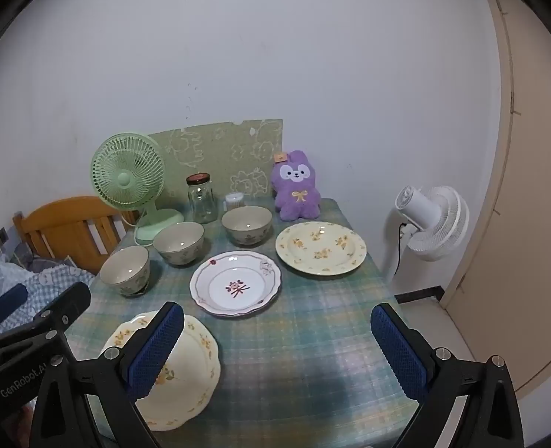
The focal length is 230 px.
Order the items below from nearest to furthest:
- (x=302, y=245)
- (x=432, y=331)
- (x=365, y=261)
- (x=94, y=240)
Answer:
1. (x=365, y=261)
2. (x=302, y=245)
3. (x=94, y=240)
4. (x=432, y=331)

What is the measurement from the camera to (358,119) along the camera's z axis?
2.213 ft

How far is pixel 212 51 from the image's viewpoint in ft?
1.746

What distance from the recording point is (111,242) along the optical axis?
78.9cm

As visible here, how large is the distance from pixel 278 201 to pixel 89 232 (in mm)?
850

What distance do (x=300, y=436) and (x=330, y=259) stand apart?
0.375m

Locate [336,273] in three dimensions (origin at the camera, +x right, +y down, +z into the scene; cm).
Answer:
(11.7, 9.4, 42.0)

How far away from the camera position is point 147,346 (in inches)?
2.56

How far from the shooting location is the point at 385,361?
0.914 ft

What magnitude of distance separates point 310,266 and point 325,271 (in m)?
0.033

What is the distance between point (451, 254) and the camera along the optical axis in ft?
3.367

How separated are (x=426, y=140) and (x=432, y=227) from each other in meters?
0.352

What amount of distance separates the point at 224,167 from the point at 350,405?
71.9 centimetres

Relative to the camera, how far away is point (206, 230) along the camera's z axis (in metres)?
0.638

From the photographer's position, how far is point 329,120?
675 millimetres

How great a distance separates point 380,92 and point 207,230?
0.721m

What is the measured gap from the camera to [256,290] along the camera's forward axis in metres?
0.425

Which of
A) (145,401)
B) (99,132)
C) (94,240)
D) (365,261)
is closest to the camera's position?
(145,401)

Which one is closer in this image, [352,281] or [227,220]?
[352,281]

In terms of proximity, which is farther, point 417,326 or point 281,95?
point 417,326

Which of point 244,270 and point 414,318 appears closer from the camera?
point 244,270

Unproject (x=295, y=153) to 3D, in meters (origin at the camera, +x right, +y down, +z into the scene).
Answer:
(0.062, -0.225, 0.701)

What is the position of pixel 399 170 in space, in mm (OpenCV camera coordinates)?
(473, -213, 771)
